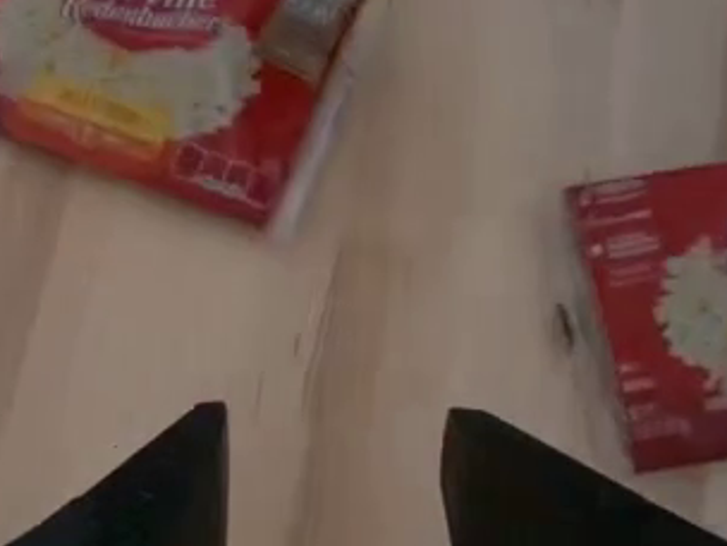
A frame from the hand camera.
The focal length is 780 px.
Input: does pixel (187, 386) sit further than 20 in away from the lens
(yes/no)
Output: No
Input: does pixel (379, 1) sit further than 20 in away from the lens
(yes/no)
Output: No
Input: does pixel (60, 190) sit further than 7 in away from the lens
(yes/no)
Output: Yes
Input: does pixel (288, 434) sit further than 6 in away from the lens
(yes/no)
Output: Yes
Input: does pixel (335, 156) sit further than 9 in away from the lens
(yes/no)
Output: Yes
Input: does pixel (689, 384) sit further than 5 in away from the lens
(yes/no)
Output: Yes
